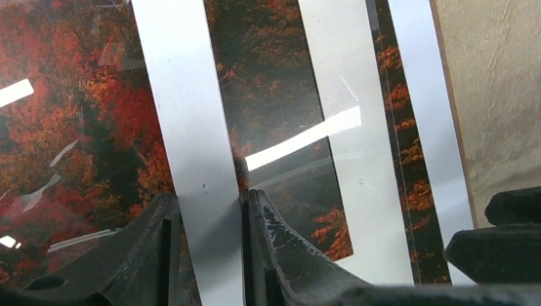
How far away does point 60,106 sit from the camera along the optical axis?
13.6 cm

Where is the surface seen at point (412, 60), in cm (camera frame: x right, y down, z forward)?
(5.5, -3.6, 16.8)

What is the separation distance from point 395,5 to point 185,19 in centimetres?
8.0

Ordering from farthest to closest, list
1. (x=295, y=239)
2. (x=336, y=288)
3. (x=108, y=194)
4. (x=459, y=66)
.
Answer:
(x=459, y=66)
(x=108, y=194)
(x=295, y=239)
(x=336, y=288)

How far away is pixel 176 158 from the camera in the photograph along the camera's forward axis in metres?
0.15

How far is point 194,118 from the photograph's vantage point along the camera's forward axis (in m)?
0.15

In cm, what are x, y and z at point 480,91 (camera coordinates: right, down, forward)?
(8.8, -2.6, 18.2)

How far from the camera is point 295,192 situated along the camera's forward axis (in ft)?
0.56

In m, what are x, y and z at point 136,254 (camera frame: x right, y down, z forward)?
(-0.028, 0.021, 0.087)

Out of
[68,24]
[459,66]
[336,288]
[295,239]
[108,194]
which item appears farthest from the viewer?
[459,66]

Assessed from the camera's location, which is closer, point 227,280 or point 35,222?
point 35,222

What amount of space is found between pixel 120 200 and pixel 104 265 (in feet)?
0.24

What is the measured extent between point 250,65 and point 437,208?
0.350 feet

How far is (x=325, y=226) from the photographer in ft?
0.58

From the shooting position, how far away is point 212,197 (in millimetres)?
159

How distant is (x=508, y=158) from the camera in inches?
7.74

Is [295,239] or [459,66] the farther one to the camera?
[459,66]

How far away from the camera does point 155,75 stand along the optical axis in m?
0.14

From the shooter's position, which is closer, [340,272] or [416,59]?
[340,272]

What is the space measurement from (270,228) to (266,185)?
5.7cm

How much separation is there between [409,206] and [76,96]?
0.14 m

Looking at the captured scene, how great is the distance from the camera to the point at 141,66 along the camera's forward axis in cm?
13.9

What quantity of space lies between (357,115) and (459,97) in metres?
0.05
